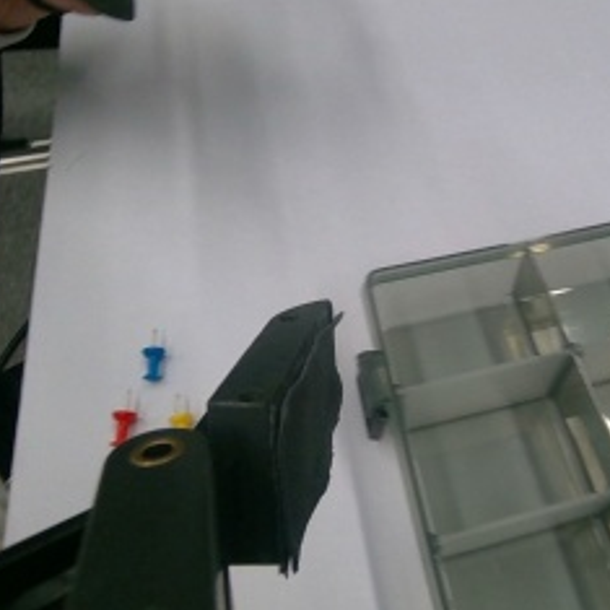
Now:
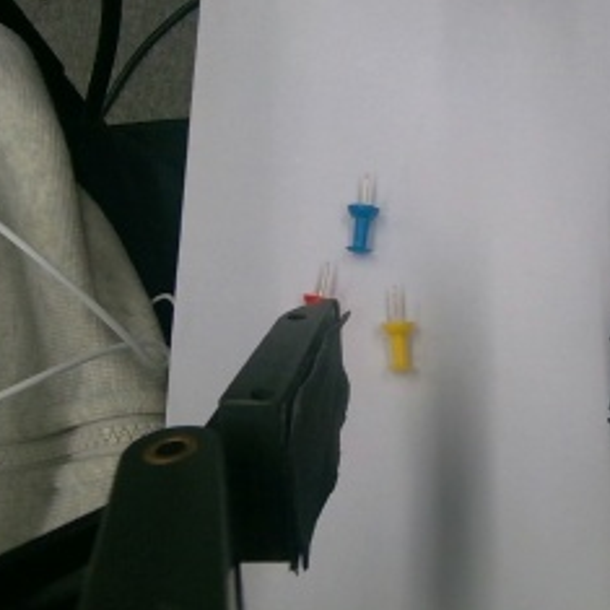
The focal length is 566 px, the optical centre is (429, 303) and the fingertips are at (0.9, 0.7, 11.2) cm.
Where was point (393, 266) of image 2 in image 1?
[178, 383]
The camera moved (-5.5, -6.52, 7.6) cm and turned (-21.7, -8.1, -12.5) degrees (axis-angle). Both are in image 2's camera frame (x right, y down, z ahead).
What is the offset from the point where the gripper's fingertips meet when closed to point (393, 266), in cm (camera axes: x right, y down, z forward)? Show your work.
Match in image 1: (178, 383)
Lens distortion: small
Without the rotation = (178, 383) rotated by (21.7, 8.1, 12.5) degrees = (274, 121)
Disparity in y = 121 - 266 = -145 px
Pixels from centre = 121 - 303 = -182 px
Depth = (focal length · move down - pixels from centre · move ahead) / disparity = (566 · (-6.52) - (-182) · 7.6) / (-145) = (-3690.32 - (-1383.2)) / (-145) = -2307.12 / (-145) = 15.9 cm
Right of the camera = (x - centre x) · depth / focal length = (393 - 429) · 15.9 / 566 = -1.0 cm
Down from the camera = (y - centre y) · depth / focal length = (266 - 303) · 15.9 / 566 = -1.0 cm
From the fingertips = (right, down, depth) - fingertips = (-1.0, -1.0, 15.9) - (0.9, 0.7, 11.2) = (-1.9, -1.7, 4.7) cm
Would the fingertips close on that exact spot? no
